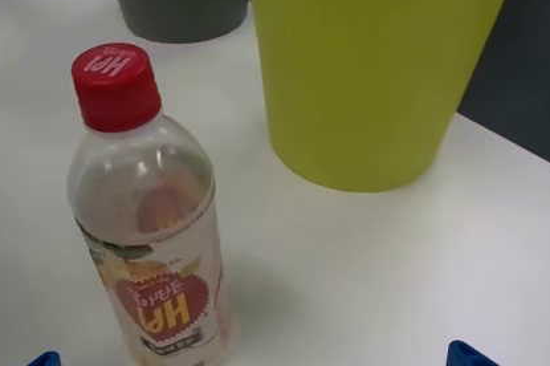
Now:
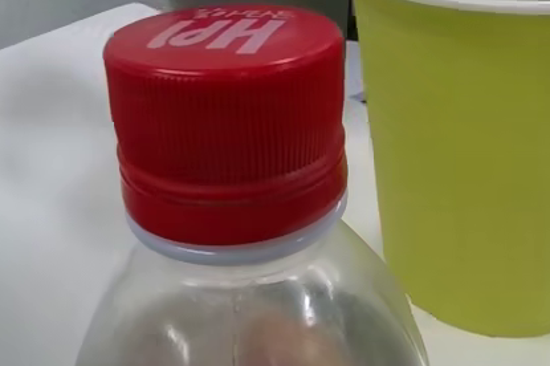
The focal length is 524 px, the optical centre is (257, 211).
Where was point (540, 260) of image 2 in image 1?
[378, 124]
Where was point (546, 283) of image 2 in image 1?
[384, 144]
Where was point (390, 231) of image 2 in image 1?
[271, 107]
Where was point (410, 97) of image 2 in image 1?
out of view
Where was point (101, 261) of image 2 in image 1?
[17, 136]
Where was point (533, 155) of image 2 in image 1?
[368, 30]
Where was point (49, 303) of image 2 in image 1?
out of view
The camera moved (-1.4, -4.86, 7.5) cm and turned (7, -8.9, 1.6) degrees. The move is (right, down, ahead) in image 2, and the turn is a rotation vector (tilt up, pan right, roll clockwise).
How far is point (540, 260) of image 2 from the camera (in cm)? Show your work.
Match in image 1: (378, 124)
Lens distortion: small
Without the rotation = (378, 124) rotated by (-7, 8.9, -1.6) degrees = (464, 182)
Disparity in y = 182 - 260 = -78 px
Pixels from centre = 182 - 211 = -29 px
Depth = (focal length · move down - pixels from centre · move ahead) / disparity = (524 · (-4.86) - (-29) · 7.5) / (-78) = (-2546.64 - (-217.5)) / (-78) = -2329.14 / (-78) = 29.9 cm
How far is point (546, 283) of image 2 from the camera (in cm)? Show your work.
Match in image 1: (384, 144)
Lens distortion: small
Without the rotation = (384, 144) rotated by (-7, 8.9, -1.6) degrees = (472, 202)
Disparity in y = 202 - 283 = -81 px
Pixels from centre = 202 - 211 = -9 px
Depth = (focal length · move down - pixels from centre · move ahead) / disparity = (524 · (-4.86) - (-9) · 7.5) / (-81) = (-2546.64 - (-67.5)) / (-81) = -2479.14 / (-81) = 30.6 cm
